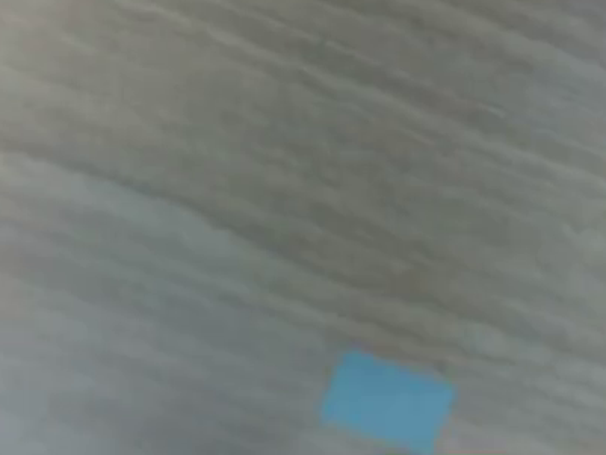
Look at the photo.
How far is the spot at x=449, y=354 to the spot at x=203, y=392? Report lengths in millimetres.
57 millimetres.
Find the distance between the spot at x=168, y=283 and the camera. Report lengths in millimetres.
206 millimetres.
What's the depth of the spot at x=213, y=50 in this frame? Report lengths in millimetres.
191 millimetres.
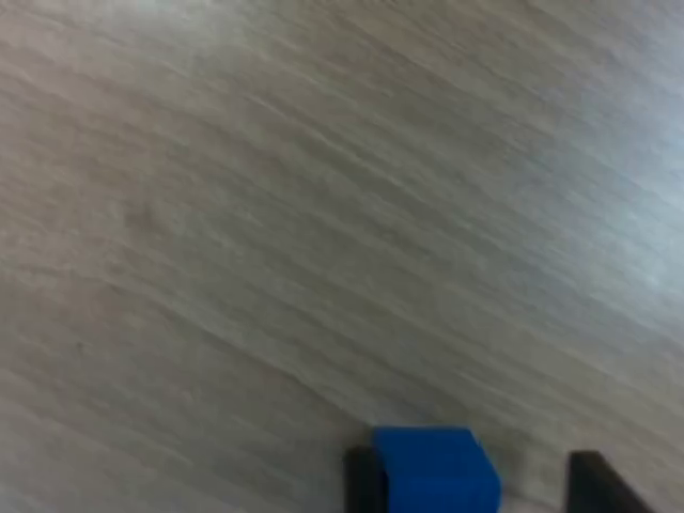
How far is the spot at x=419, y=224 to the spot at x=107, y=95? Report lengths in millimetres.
80 millimetres.
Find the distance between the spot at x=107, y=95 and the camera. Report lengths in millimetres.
153 millimetres.
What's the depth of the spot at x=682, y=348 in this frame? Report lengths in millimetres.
171 millimetres.
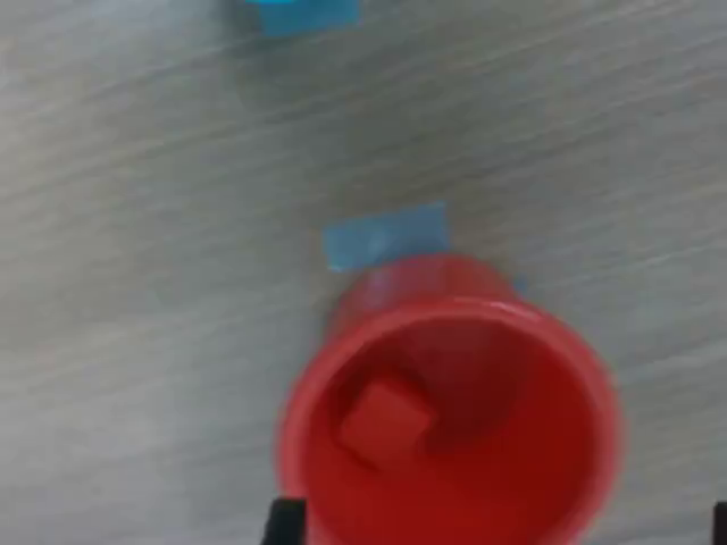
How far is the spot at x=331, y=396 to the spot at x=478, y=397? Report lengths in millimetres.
57 millimetres.
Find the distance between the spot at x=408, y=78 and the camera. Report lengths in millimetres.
232 millimetres.
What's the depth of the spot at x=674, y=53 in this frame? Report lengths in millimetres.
230 millimetres.
